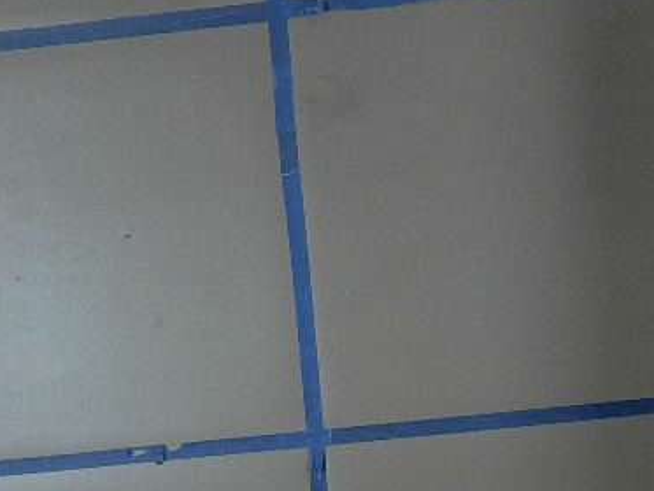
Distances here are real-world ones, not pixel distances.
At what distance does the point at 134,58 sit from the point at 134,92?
17 millimetres

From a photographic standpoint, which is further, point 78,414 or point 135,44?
point 78,414

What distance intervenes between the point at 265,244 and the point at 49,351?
0.139 metres

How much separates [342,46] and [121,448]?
0.854 feet

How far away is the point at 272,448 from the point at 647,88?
28.8cm

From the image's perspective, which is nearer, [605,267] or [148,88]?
[148,88]

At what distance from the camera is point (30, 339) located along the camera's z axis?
45.6 cm

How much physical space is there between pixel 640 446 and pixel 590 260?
0.388 ft

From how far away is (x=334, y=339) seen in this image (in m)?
0.466

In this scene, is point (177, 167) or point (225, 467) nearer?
point (177, 167)

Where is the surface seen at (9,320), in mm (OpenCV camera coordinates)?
(-181, 42, 454)

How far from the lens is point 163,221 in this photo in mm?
450

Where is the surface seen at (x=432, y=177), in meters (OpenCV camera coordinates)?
(0.057, -0.037, 0.454)

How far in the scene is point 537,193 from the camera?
18.07 inches

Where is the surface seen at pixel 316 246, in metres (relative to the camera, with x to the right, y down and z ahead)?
(-0.006, 0.001, 0.457)

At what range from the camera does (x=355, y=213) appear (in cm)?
45.5

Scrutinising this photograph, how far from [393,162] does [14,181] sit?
208mm

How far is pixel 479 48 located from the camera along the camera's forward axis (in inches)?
17.51

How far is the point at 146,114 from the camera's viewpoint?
0.441m

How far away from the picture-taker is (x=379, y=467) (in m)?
0.480

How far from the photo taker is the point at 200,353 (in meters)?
0.463
